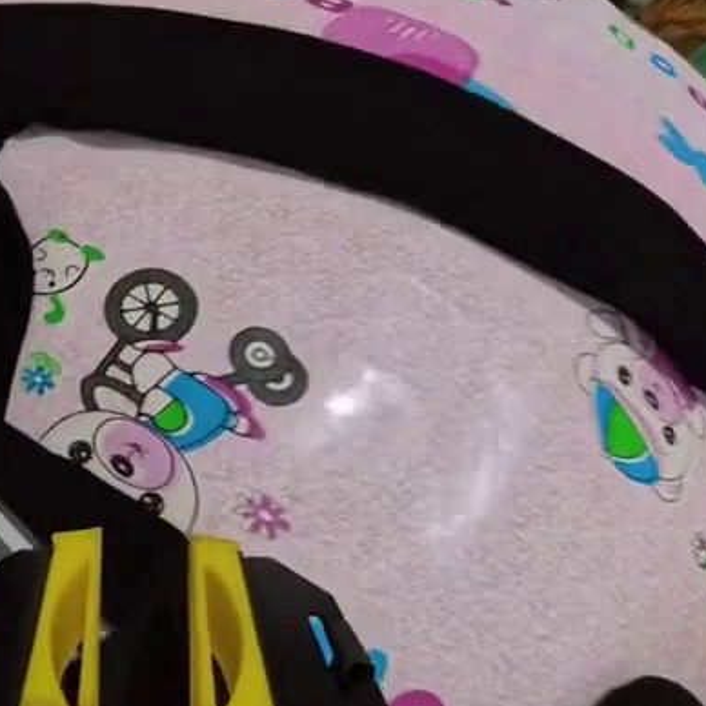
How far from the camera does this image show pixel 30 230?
0.922ft

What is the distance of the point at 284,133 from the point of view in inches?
12.98

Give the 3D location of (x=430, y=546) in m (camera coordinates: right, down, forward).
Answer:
(0.041, 0.090, 0.246)

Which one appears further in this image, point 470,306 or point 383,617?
point 470,306

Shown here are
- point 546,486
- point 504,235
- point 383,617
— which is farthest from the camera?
point 504,235

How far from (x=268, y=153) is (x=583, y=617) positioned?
0.323m

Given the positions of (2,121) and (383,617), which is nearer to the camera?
(383,617)

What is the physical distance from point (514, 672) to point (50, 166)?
0.408 meters

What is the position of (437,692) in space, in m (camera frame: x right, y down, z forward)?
(0.052, 0.154, 0.217)

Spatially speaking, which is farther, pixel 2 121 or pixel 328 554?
pixel 2 121

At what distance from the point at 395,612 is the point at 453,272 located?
19.3 cm

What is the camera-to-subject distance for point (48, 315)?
257mm

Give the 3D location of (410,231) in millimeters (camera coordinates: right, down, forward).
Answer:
(37, -73, 327)

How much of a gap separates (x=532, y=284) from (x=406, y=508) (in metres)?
0.166

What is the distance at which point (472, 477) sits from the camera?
0.266m

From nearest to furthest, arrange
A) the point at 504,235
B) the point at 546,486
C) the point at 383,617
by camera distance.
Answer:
the point at 383,617, the point at 546,486, the point at 504,235

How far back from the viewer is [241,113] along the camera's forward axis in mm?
323

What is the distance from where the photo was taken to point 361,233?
31.8cm

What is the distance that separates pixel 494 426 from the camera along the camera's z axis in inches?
11.10

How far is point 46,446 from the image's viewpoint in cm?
22.4

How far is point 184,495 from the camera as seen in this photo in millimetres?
228

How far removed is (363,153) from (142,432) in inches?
8.67

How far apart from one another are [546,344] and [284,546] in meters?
0.194
